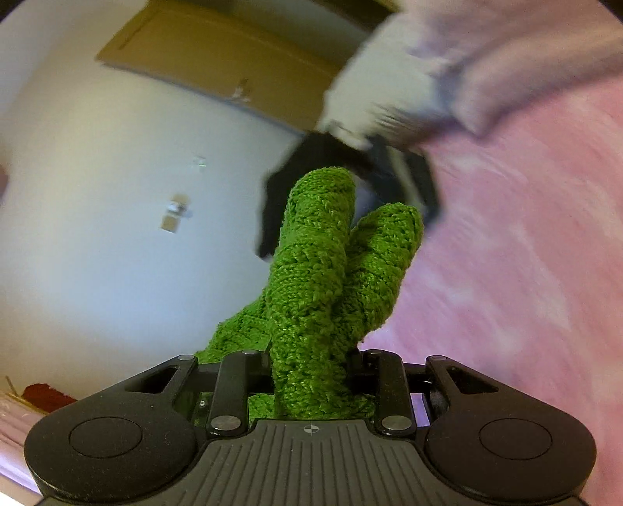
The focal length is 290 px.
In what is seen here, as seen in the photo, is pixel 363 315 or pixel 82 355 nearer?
pixel 363 315

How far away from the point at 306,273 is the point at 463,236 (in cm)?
38.4

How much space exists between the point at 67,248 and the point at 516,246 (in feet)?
6.147

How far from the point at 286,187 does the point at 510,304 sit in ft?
1.365

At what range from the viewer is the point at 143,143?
1345mm

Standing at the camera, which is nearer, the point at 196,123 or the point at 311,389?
the point at 311,389

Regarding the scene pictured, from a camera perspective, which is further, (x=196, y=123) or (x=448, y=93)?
(x=196, y=123)

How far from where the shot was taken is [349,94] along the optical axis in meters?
0.606

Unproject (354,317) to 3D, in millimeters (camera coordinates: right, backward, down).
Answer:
(20, -98, 20)

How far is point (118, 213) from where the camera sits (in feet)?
4.415

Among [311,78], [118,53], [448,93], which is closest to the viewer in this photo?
[448,93]

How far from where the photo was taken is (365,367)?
8.9 centimetres

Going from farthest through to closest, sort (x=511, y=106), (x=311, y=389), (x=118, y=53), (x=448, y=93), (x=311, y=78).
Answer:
(x=311, y=78) → (x=118, y=53) → (x=448, y=93) → (x=511, y=106) → (x=311, y=389)

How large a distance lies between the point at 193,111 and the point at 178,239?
0.768 m

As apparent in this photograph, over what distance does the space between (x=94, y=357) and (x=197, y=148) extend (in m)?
1.431

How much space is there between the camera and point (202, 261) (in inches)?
61.56

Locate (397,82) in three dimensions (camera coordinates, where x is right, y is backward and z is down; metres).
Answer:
(0.202, -0.470, -0.363)

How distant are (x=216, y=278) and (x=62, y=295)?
1004mm

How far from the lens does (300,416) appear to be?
0.082 meters

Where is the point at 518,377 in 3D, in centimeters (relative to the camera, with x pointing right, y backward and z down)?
(25.0, -22.9, 13.2)

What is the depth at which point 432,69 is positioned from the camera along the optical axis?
376mm

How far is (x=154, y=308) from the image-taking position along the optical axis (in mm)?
1482

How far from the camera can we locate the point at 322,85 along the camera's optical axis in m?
1.678
